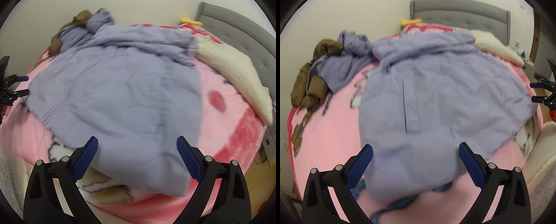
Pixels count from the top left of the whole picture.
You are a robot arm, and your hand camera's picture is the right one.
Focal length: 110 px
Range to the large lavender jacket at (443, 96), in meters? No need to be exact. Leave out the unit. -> 0.18
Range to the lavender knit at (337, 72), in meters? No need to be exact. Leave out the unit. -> 0.30
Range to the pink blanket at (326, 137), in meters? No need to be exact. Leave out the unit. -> 0.19
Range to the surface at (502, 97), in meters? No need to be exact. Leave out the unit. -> 0.18
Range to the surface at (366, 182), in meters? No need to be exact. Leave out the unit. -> 0.11
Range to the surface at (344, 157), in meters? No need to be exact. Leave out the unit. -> 0.16
